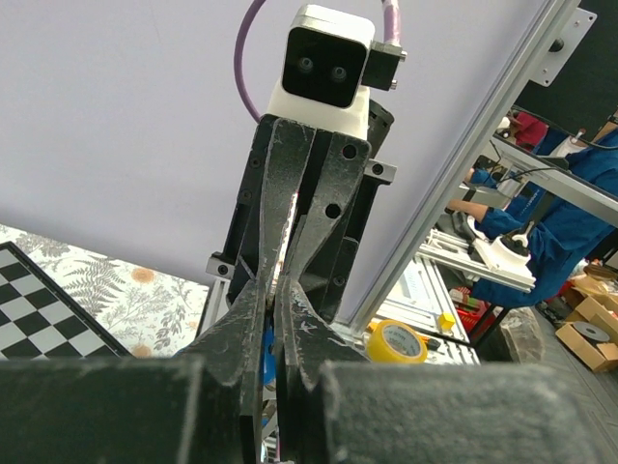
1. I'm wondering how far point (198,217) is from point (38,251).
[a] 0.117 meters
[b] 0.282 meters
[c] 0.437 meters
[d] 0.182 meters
b
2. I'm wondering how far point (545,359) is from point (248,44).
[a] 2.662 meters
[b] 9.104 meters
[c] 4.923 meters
a
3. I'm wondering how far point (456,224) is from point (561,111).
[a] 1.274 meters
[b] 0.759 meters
b
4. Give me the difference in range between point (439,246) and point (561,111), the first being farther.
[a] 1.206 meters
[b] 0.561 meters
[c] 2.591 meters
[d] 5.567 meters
b
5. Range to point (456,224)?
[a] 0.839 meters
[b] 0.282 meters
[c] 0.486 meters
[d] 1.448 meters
d
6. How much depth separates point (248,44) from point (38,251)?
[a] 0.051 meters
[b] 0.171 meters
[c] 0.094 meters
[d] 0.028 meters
c
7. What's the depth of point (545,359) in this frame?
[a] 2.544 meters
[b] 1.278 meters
a
